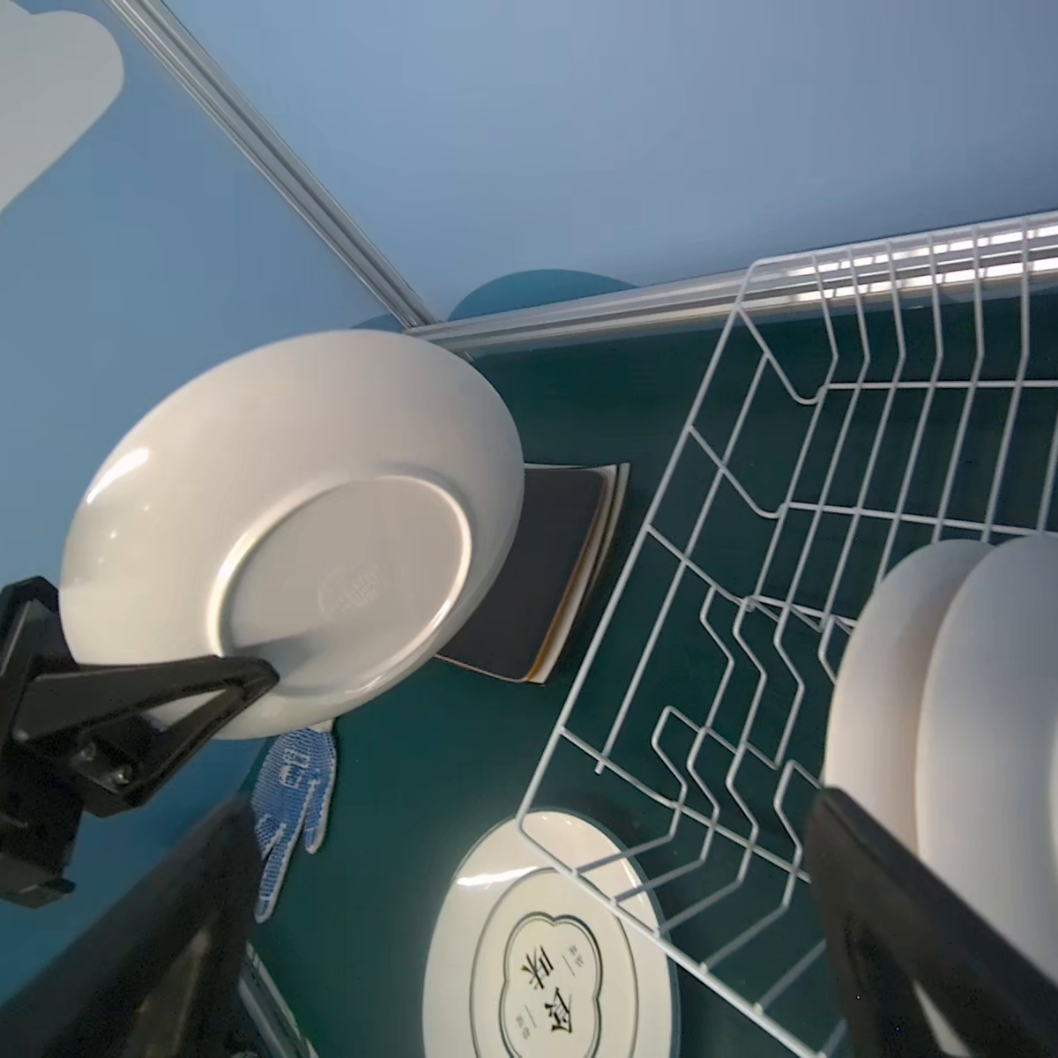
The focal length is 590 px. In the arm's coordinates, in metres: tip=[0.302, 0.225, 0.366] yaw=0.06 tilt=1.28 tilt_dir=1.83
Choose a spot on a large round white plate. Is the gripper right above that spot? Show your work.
Large round white plate: at (294, 526)
Going straight down, the gripper lands at: (889, 991)
Gap right in the picture ≈ -0.108 m
Gap up in the picture ≈ 0.115 m
Picture right, in the arm's axes = (cos(yaw), sin(yaw)) = (cos(0.06), sin(0.06)) = (0.998, 0.060)
Picture up, in the arm's axes = (-sin(yaw), cos(yaw)) = (-0.060, 0.998)
Move = gap right × picture right + gap up × picture up = -0.108 × (0.998, 0.060) + 0.115 × (-0.060, 0.998) = (-0.115, 0.108) m
Goal = tip + move = (0.302, 0.225) + (-0.115, 0.108) = (0.187, 0.333) m
Length of the move = √((-0.115)² + 0.108²) = 0.158 m
Lined up (within 0.02 m)? 0.158 ≥ 0.02, so no
